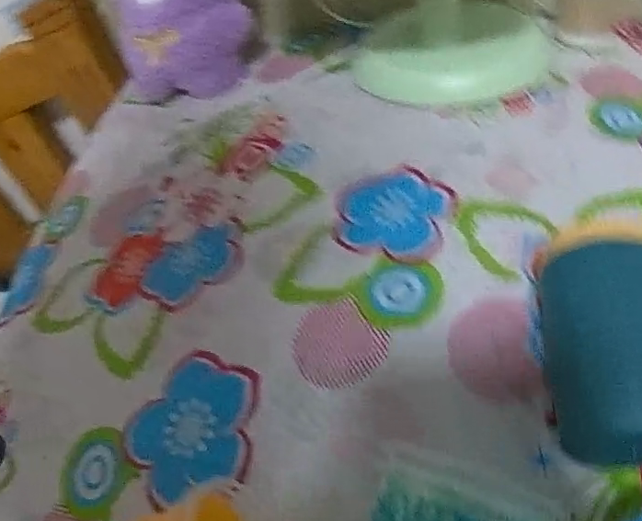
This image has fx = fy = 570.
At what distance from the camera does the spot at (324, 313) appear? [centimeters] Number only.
32.1

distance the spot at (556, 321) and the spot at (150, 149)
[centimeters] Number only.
39.0

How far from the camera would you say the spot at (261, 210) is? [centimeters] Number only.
39.5

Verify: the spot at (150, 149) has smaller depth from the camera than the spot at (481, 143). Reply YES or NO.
NO

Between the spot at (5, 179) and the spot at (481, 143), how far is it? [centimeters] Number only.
70.3

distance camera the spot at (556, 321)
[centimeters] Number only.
23.8

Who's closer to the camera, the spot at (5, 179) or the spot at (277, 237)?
spot at (277, 237)

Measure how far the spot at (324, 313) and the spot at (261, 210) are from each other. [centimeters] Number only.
10.8

